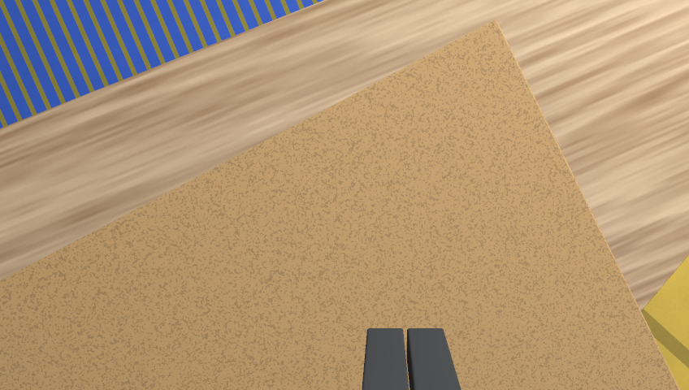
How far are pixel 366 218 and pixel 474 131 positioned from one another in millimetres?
48

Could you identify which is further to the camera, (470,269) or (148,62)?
(148,62)

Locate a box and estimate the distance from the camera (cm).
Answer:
(349, 254), 19.1 cm

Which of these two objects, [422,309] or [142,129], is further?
[142,129]

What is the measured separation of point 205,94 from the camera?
0.751 feet

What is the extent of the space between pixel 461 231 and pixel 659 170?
0.377 feet

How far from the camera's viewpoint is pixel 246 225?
187 mm

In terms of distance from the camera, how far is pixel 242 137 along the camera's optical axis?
0.757 ft

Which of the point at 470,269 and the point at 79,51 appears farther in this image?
the point at 79,51

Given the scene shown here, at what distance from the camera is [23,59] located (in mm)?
979

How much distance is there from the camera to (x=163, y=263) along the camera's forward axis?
18.5 cm

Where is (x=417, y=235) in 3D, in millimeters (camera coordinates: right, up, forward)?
(25, -14, 192)

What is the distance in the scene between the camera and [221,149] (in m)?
0.23

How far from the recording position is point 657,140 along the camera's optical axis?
246 millimetres

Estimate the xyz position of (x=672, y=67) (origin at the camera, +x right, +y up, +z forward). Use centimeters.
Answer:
(14.5, 5.6, 24.6)

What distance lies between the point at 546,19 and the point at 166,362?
0.670 ft

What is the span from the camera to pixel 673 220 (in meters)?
0.25

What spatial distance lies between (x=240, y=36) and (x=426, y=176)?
3.93 inches
